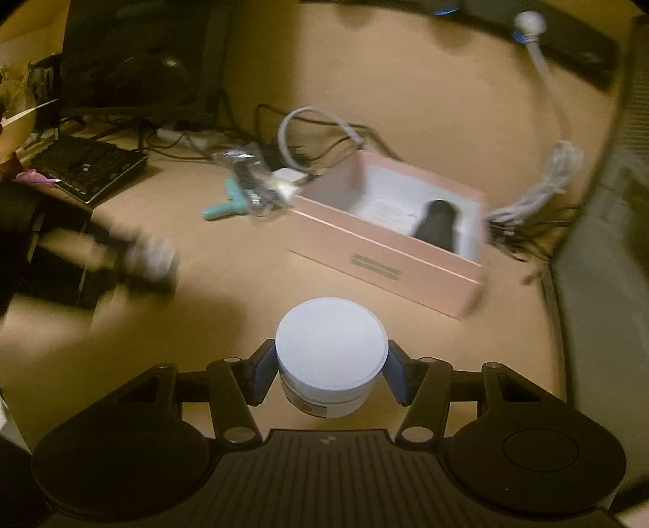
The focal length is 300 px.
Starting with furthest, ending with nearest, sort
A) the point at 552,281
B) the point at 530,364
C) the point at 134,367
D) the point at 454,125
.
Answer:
1. the point at 454,125
2. the point at 552,281
3. the point at 530,364
4. the point at 134,367

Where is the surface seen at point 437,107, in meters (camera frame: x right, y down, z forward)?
(0.158, -0.248, 0.383)

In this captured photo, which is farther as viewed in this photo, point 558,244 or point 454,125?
point 454,125

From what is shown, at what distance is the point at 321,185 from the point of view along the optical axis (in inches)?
13.34

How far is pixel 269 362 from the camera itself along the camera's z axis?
11.6 centimetres

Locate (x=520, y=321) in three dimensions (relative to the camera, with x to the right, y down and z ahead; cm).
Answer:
(22.3, 5.4, 30.4)

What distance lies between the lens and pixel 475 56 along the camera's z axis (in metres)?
0.31

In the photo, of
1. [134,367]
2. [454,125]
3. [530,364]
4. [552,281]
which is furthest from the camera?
[454,125]

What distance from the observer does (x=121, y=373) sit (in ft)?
0.64

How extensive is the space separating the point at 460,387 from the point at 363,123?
0.46 m

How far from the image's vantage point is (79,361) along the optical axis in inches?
7.45

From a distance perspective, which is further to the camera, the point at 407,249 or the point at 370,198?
the point at 370,198

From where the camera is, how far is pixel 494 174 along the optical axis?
1.308 feet

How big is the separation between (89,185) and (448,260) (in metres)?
0.51

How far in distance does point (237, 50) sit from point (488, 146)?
18.90 inches

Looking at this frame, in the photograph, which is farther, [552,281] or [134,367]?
[552,281]

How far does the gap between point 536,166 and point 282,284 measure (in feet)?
1.31

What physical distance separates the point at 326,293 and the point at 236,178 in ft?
0.71

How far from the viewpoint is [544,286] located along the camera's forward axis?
1.123ft

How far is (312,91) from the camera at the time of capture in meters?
0.45

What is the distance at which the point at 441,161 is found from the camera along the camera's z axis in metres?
0.43

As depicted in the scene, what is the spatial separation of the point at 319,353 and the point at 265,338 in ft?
0.46

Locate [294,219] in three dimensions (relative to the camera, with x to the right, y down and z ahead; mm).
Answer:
(-37, -58, 308)
